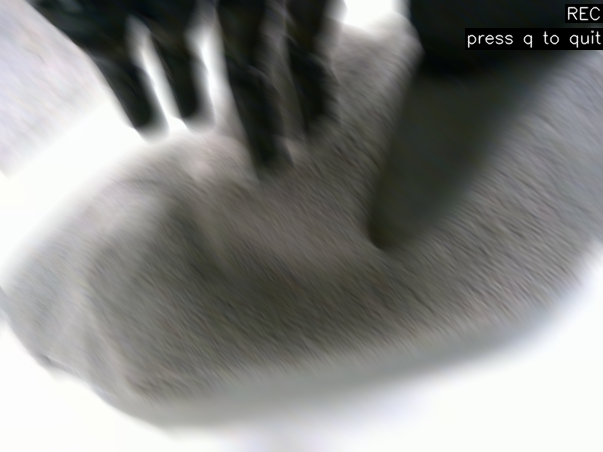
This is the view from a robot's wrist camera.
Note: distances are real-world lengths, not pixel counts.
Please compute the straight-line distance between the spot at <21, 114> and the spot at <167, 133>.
373 mm
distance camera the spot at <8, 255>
360 mm
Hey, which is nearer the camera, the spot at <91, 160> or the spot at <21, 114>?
the spot at <91, 160>
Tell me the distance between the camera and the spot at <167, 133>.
449 mm
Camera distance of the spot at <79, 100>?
722 mm
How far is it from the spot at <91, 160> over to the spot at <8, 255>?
160 mm
